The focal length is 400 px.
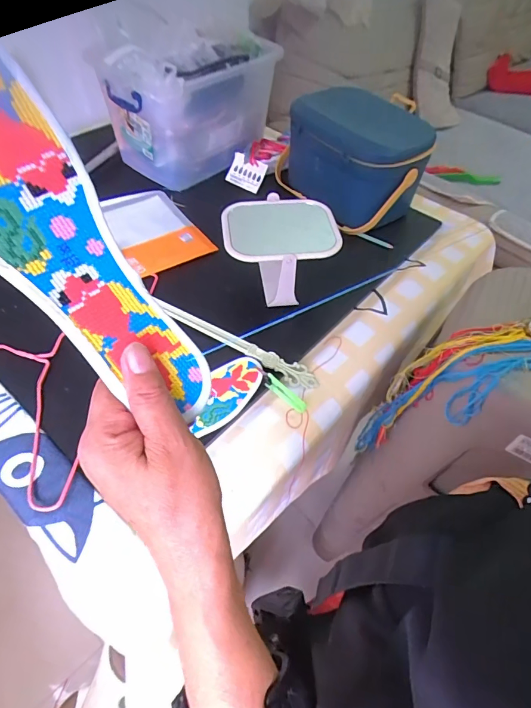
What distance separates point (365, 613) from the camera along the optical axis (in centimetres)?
29.1

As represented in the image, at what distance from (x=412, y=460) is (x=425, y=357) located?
0.606 ft

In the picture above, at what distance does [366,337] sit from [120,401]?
1.568 ft

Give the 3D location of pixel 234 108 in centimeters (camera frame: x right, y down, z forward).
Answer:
(-6.2, -48.9, 80.6)

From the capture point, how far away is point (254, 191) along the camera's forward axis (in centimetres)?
86.1

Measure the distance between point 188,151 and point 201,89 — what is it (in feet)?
0.386

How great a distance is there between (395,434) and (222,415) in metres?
0.299

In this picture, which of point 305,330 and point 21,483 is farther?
point 305,330

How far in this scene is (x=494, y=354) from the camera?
50.0 centimetres

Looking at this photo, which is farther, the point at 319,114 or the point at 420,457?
the point at 319,114

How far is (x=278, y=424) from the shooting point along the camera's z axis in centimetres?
53.2

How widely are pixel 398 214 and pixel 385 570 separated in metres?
0.734

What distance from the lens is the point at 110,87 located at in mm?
730

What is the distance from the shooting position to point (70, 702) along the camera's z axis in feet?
2.756

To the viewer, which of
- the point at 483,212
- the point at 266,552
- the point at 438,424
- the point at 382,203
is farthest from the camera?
the point at 483,212

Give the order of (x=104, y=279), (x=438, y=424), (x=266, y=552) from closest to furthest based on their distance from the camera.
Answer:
(x=104, y=279) < (x=438, y=424) < (x=266, y=552)

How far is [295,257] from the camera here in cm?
58.0

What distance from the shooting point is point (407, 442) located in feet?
2.093

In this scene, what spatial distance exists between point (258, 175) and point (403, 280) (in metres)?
0.378

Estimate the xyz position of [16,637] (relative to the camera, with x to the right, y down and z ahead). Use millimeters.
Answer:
(-655, 745, 1064)

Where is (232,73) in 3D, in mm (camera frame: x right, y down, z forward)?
(-59, -512, 740)

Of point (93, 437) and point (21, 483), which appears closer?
point (93, 437)

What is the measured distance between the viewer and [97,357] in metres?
0.216
